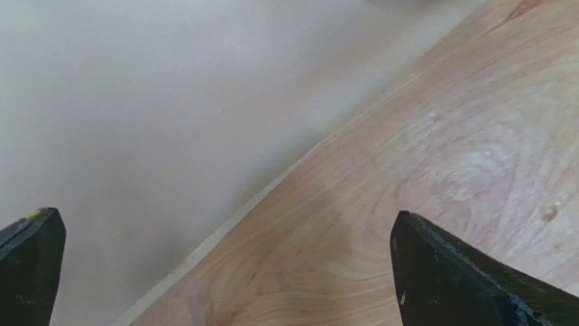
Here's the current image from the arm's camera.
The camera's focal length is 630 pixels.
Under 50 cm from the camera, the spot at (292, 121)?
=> yes
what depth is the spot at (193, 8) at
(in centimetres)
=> 19.2 cm
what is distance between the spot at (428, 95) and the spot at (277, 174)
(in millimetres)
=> 51 mm
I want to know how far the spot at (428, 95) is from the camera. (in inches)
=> 7.6 in
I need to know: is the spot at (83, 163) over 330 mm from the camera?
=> no
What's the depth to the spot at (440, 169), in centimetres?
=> 19.2 cm
